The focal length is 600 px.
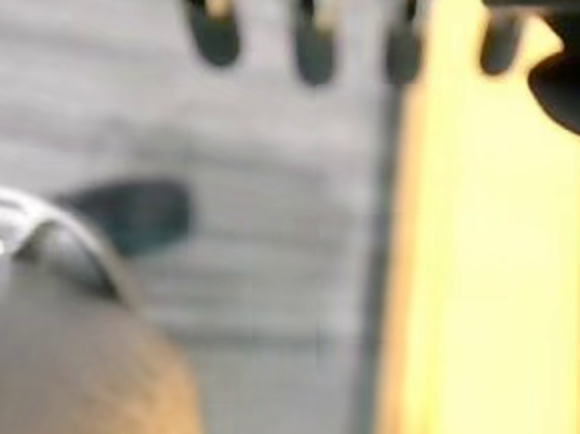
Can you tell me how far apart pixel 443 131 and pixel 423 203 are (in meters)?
0.06

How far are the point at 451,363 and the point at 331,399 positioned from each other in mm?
207

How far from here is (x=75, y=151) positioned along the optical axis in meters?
0.56

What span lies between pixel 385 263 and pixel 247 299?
153 millimetres

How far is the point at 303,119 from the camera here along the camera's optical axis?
2.059ft

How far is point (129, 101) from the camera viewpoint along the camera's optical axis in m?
0.57

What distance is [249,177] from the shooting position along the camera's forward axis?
1.987ft

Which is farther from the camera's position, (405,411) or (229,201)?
(229,201)

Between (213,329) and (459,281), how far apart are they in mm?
251

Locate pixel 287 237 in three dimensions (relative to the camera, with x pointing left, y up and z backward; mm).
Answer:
(2, -20, -614)

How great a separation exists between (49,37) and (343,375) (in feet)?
1.40

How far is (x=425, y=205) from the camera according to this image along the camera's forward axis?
44.7 centimetres

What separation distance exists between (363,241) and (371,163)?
0.09 metres

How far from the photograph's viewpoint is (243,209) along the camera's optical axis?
1.975ft

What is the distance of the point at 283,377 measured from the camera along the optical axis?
0.60m

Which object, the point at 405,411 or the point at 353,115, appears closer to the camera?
the point at 405,411

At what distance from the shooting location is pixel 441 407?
434 millimetres

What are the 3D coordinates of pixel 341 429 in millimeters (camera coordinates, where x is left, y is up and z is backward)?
(-53, -214, -615)

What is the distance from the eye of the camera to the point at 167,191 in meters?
0.58

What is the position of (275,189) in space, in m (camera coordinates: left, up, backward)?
(0.014, 0.029, -0.613)
